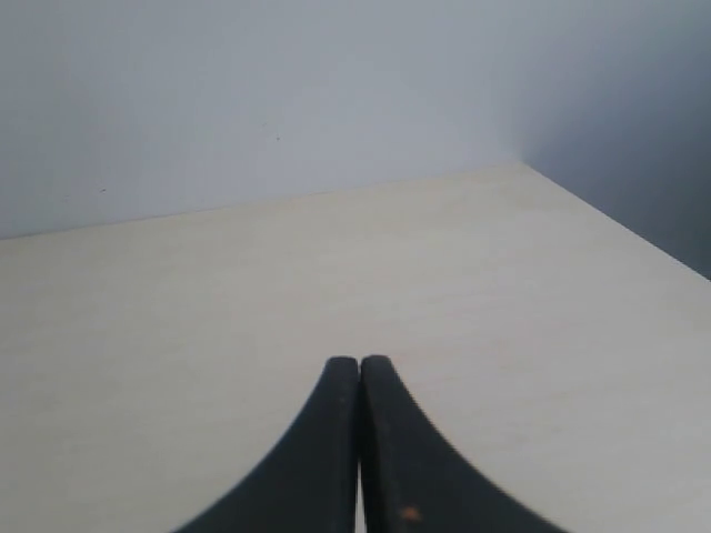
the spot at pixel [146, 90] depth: 57.4 centimeters
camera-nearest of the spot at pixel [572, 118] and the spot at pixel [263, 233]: the spot at pixel [263, 233]
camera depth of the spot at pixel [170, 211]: 65.3 centimeters
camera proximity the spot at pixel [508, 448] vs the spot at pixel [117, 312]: the spot at pixel [508, 448]
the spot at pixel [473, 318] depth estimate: 45.3 centimeters
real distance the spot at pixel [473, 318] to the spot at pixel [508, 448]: 13.1 centimeters
